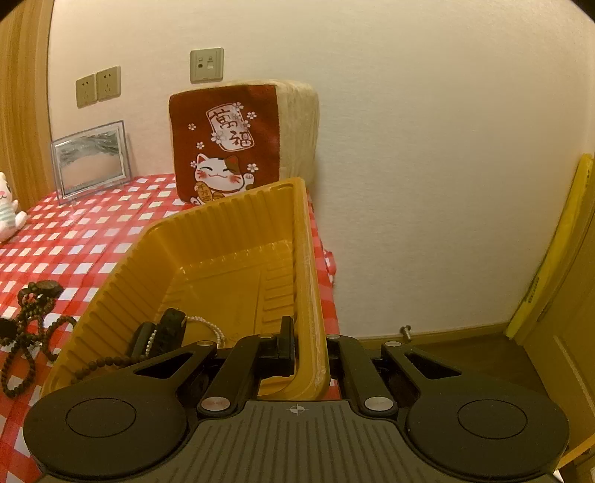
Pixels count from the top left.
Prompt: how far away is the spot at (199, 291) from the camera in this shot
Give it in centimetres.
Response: Approx. 28.5 centimeters.

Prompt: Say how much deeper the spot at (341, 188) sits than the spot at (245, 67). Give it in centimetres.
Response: Approx. 18.7 centimeters.

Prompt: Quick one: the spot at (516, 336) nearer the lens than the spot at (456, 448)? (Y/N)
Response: N.

